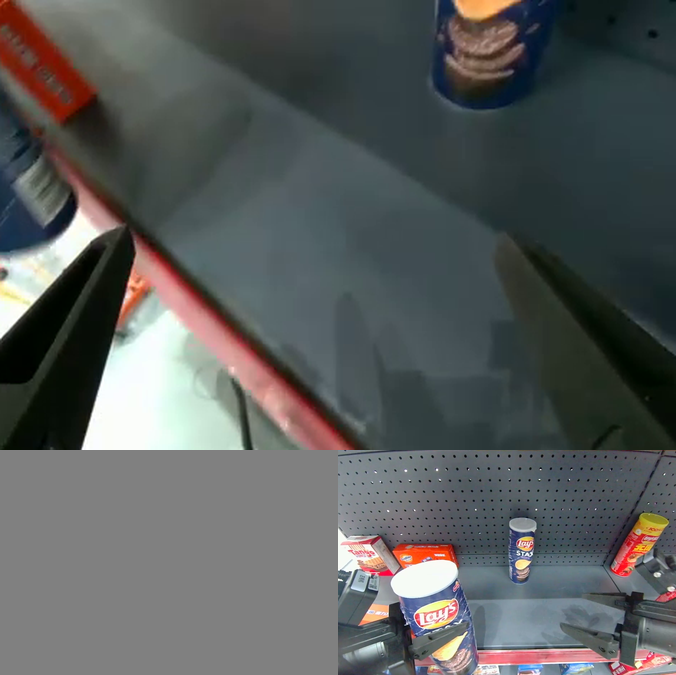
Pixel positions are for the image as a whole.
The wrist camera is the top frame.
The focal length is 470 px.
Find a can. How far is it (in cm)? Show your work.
Position in the image: (494, 49)
Edges: (432, 54), (541, 54)
Apparent span = 541 − 432 = 109 px
Real span ≈ 6.4 cm
Distance = focal length × real span / apparent span = 470 × 6.4 / 109 = 27.6 cm
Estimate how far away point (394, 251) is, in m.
0.295
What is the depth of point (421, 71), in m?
0.354
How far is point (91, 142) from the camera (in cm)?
39.8
